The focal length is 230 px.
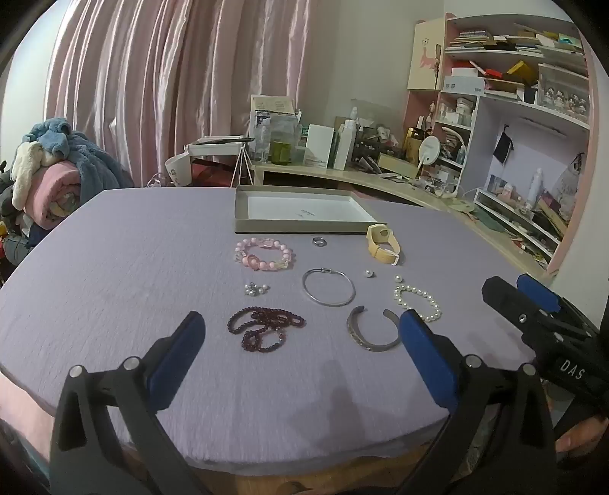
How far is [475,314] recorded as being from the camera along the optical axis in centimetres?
28.8

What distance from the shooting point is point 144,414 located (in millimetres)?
42

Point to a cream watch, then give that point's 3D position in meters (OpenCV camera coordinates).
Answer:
(381, 237), at (0.147, -0.021, 0.426)

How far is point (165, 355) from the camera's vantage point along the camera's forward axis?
6.9cm

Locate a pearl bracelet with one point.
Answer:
(418,302)

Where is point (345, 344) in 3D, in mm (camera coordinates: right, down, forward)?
(44, 101, 231)

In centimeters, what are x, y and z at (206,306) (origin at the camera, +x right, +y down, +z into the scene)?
(-11.1, 6.6, 24.7)

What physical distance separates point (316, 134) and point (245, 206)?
2.011 feet

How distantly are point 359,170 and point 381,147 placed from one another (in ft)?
0.833

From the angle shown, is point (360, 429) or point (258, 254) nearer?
point (360, 429)

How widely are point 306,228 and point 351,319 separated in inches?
8.04

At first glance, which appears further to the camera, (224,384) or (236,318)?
(236,318)

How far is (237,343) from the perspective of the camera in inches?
8.40

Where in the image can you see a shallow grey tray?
[243, 224]

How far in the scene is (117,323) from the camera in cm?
19.1

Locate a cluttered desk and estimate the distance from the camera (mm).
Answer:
[342, 173], 988 mm

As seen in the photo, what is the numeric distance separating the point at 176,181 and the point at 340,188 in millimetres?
672

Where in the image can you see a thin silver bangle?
(329, 287)

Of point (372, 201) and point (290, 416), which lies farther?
point (372, 201)

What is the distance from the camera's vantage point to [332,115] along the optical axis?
117.9 centimetres

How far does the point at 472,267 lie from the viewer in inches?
16.29

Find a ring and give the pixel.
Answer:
[318,240]

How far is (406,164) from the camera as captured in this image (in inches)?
43.06
